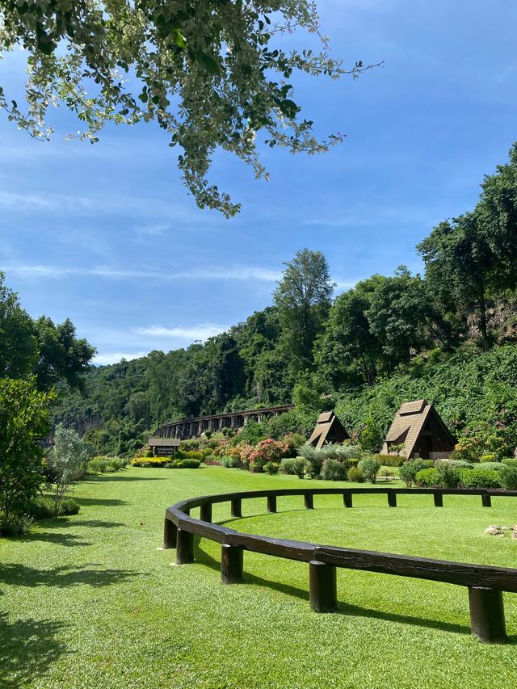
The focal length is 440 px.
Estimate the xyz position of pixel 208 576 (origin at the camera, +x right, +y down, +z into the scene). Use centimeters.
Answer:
(-64, 299, 574)

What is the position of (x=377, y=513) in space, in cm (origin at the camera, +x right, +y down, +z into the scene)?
(303, 430, 1131)

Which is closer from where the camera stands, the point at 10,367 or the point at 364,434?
the point at 10,367

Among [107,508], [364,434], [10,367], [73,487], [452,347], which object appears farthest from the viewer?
[452,347]

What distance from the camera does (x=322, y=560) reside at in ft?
14.5

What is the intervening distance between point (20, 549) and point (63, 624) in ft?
14.8

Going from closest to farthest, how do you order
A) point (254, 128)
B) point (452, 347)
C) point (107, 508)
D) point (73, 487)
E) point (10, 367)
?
point (254, 128), point (107, 508), point (73, 487), point (10, 367), point (452, 347)

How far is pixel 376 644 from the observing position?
3.57m

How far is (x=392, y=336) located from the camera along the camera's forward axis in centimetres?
4431

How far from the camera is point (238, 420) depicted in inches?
2990

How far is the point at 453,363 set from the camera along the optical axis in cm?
3591

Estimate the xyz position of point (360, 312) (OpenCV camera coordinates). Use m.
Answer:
(11.60, -3.58, 50.47)

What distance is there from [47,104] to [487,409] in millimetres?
29414

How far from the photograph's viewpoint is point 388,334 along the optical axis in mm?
44594

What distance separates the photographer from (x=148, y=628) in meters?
3.94

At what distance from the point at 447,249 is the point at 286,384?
41648 millimetres

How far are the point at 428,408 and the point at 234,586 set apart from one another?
2602 cm

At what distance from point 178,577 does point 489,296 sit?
1752 inches

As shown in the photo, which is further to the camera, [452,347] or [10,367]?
[452,347]

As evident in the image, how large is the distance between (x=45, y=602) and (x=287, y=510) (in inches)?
317

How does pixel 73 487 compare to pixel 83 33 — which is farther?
pixel 73 487

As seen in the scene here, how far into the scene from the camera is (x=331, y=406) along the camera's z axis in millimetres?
44375

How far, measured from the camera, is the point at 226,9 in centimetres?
381
